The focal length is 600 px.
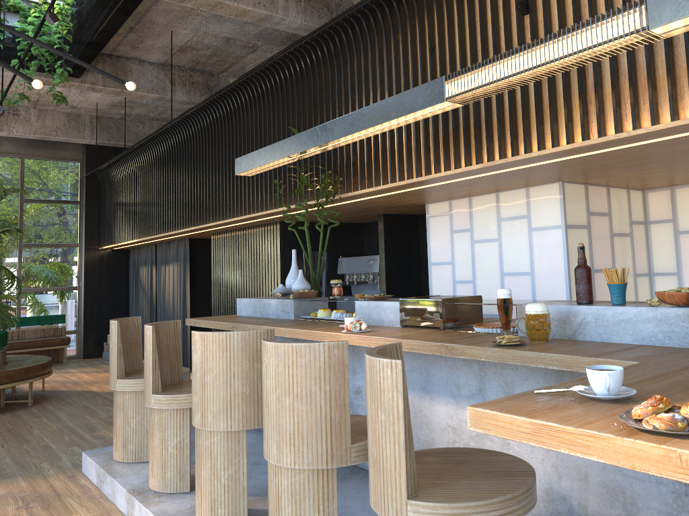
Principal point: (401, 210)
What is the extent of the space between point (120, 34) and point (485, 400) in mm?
6671

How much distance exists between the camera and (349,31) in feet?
16.5

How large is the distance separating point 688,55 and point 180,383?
11.5ft

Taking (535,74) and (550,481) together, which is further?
(535,74)

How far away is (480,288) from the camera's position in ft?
17.2

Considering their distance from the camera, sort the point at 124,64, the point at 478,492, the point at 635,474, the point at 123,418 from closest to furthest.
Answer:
the point at 478,492, the point at 635,474, the point at 123,418, the point at 124,64

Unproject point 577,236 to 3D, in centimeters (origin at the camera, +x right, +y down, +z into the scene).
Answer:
(139, 20, 471)

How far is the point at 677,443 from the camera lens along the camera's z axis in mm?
1087

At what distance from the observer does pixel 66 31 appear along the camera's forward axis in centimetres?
635

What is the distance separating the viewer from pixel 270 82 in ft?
20.4

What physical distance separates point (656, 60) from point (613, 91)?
25cm

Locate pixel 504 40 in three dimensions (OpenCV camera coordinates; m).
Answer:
(0.66, -1.10, 3.87)

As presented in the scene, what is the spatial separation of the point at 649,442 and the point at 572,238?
3.67 metres

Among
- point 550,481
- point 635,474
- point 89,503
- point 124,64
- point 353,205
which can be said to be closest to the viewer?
point 635,474

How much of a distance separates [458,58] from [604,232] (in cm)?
195

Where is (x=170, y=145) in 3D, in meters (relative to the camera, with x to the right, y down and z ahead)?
(-3.29, -0.92, 8.50)

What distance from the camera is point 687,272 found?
16.8 ft

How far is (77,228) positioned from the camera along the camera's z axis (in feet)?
37.4

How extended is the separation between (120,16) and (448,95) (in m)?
4.31

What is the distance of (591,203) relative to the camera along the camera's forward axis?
4879mm

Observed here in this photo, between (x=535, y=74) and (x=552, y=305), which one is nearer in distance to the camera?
(x=552, y=305)

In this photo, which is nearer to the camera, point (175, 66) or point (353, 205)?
point (353, 205)

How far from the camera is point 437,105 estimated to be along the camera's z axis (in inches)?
134
